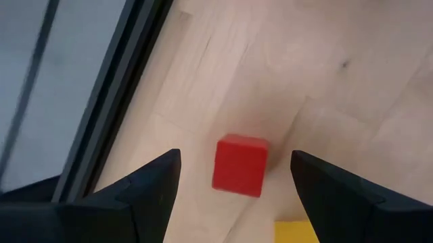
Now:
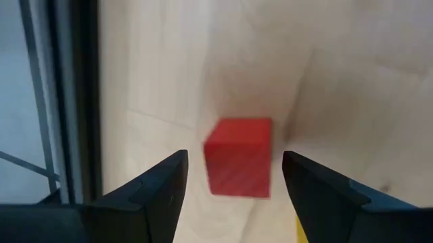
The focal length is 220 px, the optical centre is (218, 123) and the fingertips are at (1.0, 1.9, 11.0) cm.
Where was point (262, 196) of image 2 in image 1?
[255, 195]
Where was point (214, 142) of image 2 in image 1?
[223, 146]
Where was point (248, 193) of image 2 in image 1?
[244, 191]
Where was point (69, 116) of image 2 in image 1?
[104, 107]
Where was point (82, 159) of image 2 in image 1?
[96, 149]
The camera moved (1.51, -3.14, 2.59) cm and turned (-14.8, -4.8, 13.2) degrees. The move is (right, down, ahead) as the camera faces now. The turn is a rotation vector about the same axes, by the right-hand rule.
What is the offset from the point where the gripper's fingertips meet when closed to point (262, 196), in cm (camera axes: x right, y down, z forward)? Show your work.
In image 1: (255, 195)
Lens distortion: small
With the camera's turn undone = (255, 195) rotated by (14.8, 4.8, -13.2) degrees = (281, 125)
Disparity in y = 125 - 196 = -71 px
Pixels from centre = 125 - 123 = 2 px
Depth = (focal length × move down - pixels from centre × move ahead) / disparity = (220 × (-3.14) - 2 × 2.59) / (-71) = (-690.8 - 5.18) / (-71) = -695.98 / (-71) = 9.8 cm
Right of the camera = (x - centre x) × depth / focal length = (262 - 218) × 9.8 / 220 = 2.0 cm
Down from the camera = (y - centre y) × depth / focal length = (196 - 123) × 9.8 / 220 = 3.3 cm
Offset = (right, down, depth) - fingertips = (2.0, 3.3, 9.8) - (1.0, 1.9, 11.0) = (1.0, 1.4, -1.2) cm
Between the fingers? yes
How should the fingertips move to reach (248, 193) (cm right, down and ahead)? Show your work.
In image 1: (244, 191)
Lens distortion: small
With the camera's turn undone = (244, 191) rotated by (14.8, 4.8, -13.2) degrees = (270, 124)
Disparity in y = 124 - 193 = -69 px
Pixels from centre = 124 - 123 = 1 px
Depth = (focal length × move down - pixels from centre × move ahead) / disparity = (220 × (-3.14) - 1 × 2.59) / (-69) = (-690.8 - 2.59) / (-69) = -693.39 / (-69) = 10.0 cm
Right of the camera = (x - centre x) × depth / focal length = (248 - 218) × 10.0 / 220 = 1.4 cm
Down from the camera = (y - centre y) × depth / focal length = (193 - 123) × 10.0 / 220 = 3.2 cm
Offset = (right, down, depth) - fingertips = (1.4, 3.2, 10.0) - (1.0, 1.9, 11.0) = (0.4, 1.3, -1.0) cm
Between the fingers? yes
